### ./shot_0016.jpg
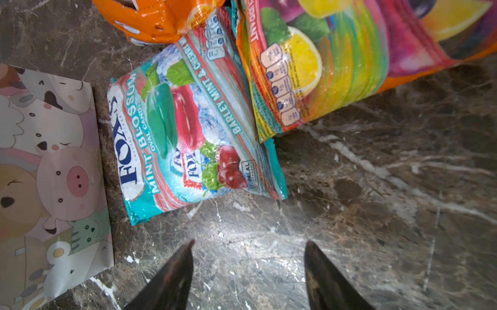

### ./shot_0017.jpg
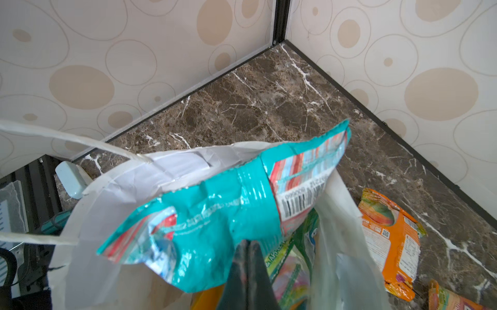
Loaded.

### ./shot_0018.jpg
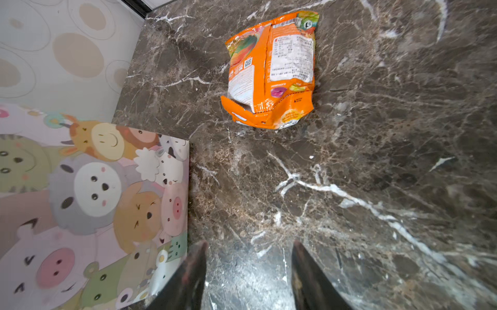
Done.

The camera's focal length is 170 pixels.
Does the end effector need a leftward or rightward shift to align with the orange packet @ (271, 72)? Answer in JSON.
{"result": "right"}
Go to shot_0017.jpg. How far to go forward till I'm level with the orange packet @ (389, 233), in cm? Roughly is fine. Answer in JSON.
{"result_cm": 15}
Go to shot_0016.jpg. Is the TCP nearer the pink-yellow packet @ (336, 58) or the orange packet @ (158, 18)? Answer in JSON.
{"result": "pink-yellow packet"}
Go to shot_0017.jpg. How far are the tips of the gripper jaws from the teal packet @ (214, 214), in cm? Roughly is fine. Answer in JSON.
{"result_cm": 3}
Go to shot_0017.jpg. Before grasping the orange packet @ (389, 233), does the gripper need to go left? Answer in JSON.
{"result": false}
